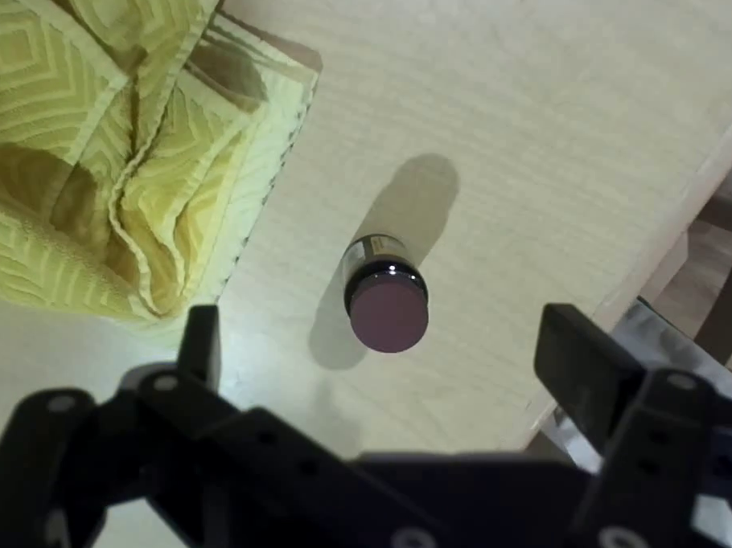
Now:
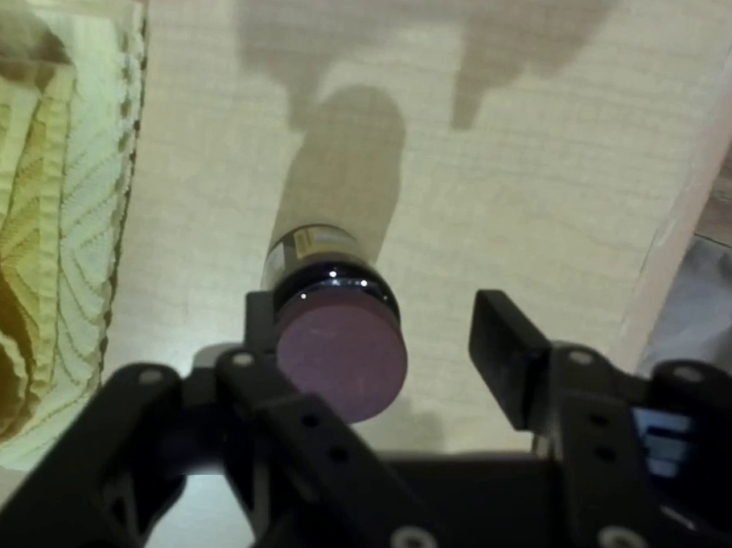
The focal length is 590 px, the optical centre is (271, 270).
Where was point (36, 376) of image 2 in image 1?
[188, 285]
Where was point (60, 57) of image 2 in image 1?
[263, 96]
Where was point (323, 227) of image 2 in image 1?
[390, 238]
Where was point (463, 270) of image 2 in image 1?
[473, 289]
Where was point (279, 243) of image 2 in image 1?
[360, 241]
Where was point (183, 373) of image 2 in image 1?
[272, 309]
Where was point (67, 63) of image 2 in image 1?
[266, 100]
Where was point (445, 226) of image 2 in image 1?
[469, 257]
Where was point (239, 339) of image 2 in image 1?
[317, 296]
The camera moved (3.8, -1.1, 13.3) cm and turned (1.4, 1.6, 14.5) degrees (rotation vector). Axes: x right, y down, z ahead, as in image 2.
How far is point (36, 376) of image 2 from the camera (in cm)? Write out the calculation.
In image 1: (188, 285)
Lens distortion: small
Without the rotation = (188, 285) rotated by (-1.4, -1.6, -14.5) degrees = (179, 322)
Shift in x = 179 - 36 = 143 px
Pixels from centre = 179 - 271 = -92 px
Depth = (focal length · move right - pixels from centre · move ahead) / shift = (590 · 3.8 - (-92) · 13.3) / 143 = (2242 - (-1223.6)) / 143 = 3465.6 / 143 = 24.2 cm
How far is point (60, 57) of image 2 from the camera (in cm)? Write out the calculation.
In image 1: (263, 96)
Lens distortion: small
Without the rotation = (263, 96) rotated by (-1.4, -1.6, -14.5) degrees = (205, 121)
Shift in x = 205 - 60 = 145 px
Pixels from centre = 205 - 271 = -66 px
Depth = (focal length · move right - pixels from centre · move ahead) / shift = (590 · 3.8 - (-66) · 13.3) / 145 = (2242 - (-877.8)) / 145 = 3119.8 / 145 = 21.5 cm
